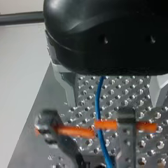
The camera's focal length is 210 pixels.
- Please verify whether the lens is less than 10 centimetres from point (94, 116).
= No.
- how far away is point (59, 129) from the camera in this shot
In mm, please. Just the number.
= 76
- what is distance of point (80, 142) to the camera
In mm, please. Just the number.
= 250
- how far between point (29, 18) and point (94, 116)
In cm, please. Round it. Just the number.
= 41
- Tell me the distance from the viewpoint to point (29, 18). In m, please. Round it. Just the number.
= 0.59
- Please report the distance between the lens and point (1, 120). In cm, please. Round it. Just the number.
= 127
